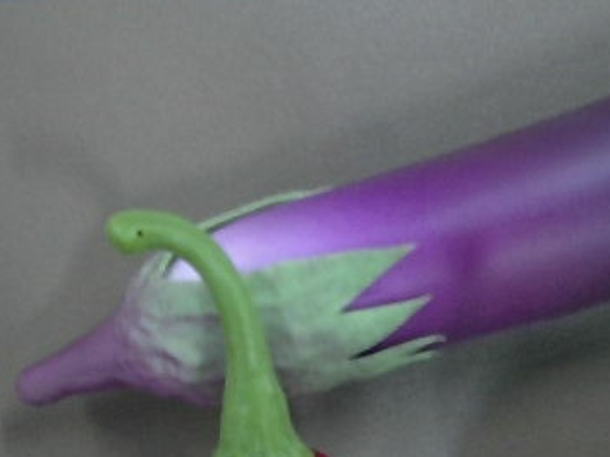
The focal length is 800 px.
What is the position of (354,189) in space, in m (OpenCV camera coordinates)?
(0.009, -0.007, 0.155)

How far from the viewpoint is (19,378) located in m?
0.15

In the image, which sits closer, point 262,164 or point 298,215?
point 298,215

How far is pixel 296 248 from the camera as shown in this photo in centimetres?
14.5

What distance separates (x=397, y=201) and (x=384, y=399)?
0.172 ft

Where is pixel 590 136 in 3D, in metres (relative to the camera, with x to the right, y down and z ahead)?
(0.054, -0.017, 0.158)

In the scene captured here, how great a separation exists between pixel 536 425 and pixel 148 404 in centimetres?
8.7

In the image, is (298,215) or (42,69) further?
(42,69)

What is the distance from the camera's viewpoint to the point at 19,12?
0.17 meters

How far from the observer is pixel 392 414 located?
0.590 ft

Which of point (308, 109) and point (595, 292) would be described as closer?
point (595, 292)

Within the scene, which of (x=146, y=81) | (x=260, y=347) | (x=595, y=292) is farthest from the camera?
(x=146, y=81)

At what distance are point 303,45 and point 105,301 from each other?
0.07m

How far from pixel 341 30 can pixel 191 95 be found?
1.48 inches

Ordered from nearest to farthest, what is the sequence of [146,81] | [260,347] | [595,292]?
[260,347]
[595,292]
[146,81]

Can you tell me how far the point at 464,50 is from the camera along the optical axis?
18.9cm

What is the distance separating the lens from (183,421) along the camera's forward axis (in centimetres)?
17.3

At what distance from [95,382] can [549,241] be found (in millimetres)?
89

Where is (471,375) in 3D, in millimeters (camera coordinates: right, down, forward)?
(37, 33, 183)

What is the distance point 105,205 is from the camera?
0.17 meters

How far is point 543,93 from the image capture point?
19.1cm

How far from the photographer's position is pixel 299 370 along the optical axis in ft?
0.47

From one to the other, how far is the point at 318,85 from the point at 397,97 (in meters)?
0.02
